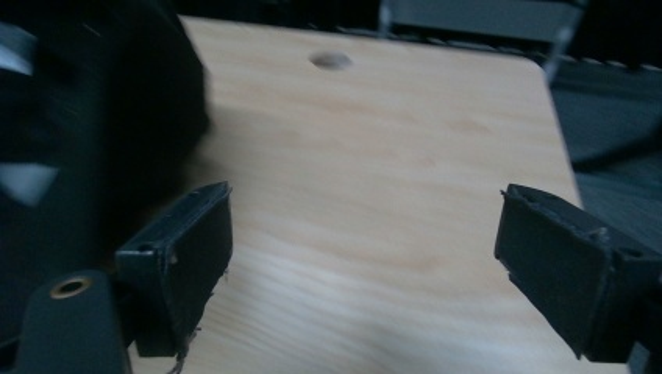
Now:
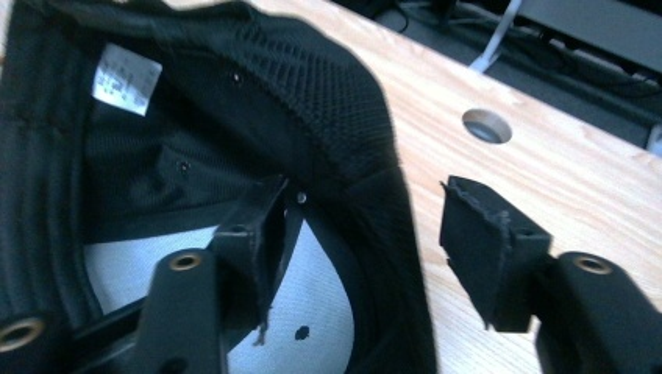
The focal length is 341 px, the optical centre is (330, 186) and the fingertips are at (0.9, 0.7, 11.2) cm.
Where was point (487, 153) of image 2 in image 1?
[334, 75]
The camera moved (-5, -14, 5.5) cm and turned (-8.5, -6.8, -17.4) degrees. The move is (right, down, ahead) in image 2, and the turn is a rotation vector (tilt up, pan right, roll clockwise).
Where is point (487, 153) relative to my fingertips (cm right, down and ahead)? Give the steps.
In image 1: (334, 75)
Lens distortion: small
Corrected for the turn = (334, 75) rotated by (8.5, 6.8, 17.4) degrees = (419, 28)
Parallax in y = 28 − 153 = -125 px
Pixels from centre = 28 − 186 = -158 px
Depth = (focal length × move down − pixels from centre × move ahead) / parallax = (341 × (-14) − (-158) × 5.5) / (-125) = (-4774 − (-869)) / (-125) = -3905 / (-125) = 31.2 cm
Right of the camera ≈ 14.5 cm
Down from the camera ≈ -3.1 cm
From the fingertips = (right, down, depth) − fingertips = (14.5, -3.1, 31.2) − (0.9, 0.7, 11.2) = (13.6, -3.8, 20.0) cm
Between the fingers? no
